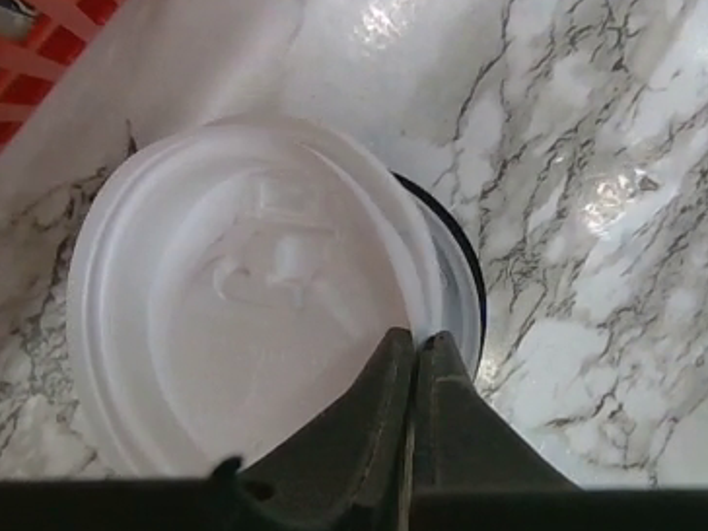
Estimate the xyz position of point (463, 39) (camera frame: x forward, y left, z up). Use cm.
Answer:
(25.0, -3.7, 7.5)

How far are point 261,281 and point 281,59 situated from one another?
9.6 centimetres

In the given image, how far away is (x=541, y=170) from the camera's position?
0.258 metres

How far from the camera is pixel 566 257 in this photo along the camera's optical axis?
263 mm

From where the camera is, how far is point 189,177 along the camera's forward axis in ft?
0.574

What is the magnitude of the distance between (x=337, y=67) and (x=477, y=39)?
1.87 inches

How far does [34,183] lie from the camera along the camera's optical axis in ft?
0.821

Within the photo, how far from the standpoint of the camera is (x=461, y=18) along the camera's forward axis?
248mm

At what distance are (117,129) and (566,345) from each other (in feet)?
0.549

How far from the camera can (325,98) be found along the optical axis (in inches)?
9.86

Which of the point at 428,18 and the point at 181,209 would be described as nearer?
the point at 181,209

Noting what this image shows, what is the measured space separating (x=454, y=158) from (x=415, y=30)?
44mm

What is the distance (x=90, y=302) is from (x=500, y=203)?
0.137 meters

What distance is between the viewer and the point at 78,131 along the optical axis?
24.8 cm

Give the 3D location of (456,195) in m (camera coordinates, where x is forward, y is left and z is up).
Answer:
(0.258, -0.035, 0.024)

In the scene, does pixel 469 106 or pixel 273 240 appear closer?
pixel 273 240

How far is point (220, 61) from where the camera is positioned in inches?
9.73

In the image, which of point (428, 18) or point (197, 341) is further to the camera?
point (428, 18)

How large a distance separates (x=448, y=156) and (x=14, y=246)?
14.1cm

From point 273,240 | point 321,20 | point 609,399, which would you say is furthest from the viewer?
point 609,399

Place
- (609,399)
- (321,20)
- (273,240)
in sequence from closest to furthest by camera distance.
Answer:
(273,240), (321,20), (609,399)

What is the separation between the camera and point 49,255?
25.4 centimetres

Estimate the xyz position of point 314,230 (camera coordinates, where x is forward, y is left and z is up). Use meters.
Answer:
(0.178, 0.009, 0.008)
